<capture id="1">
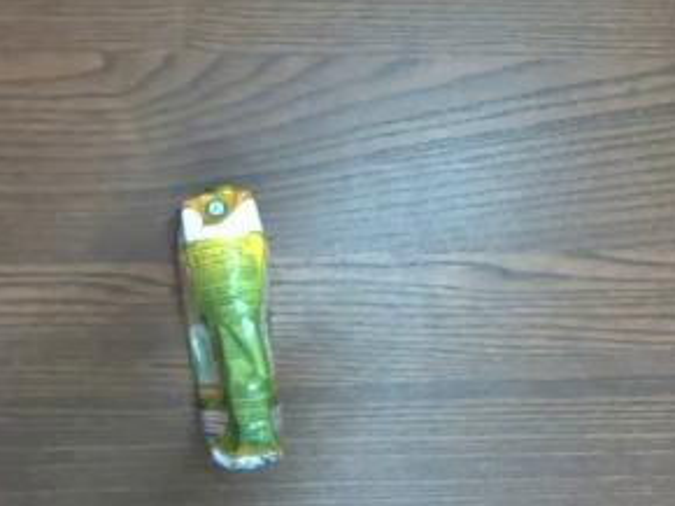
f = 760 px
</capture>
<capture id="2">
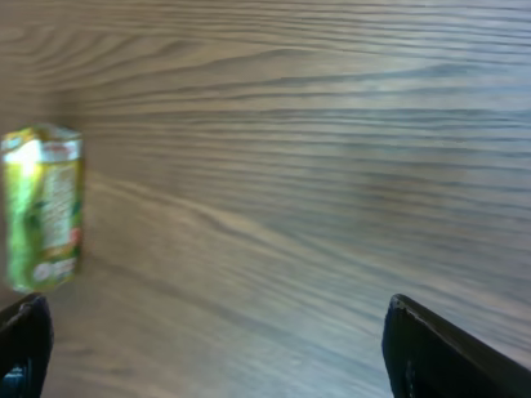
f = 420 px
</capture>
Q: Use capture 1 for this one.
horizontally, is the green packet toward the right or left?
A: left
